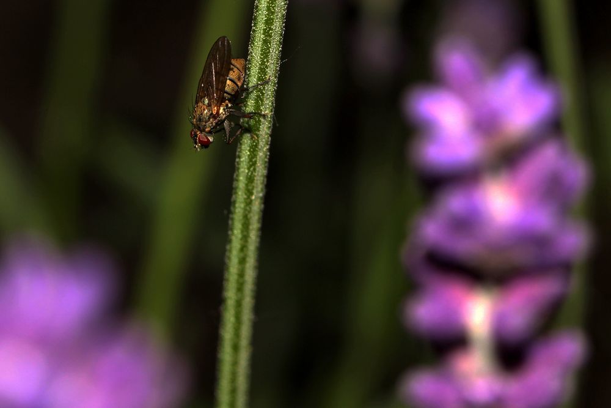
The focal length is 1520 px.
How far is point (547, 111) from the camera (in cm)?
10.3
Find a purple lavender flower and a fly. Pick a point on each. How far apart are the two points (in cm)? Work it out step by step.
Purple lavender flower: pixel (510, 215), depth ≈ 10.2 cm
Fly: pixel (219, 96), depth ≈ 10.4 cm
Offset across the image ≈ 2.1 cm
Depth offset = 10.4 - 10.2 = 0.2 cm
Distance = √(offset across the image² + depth offset²) = √(2.1² + 0.2²) = 2.1 cm
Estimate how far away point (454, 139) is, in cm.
10.2
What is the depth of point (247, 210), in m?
0.09
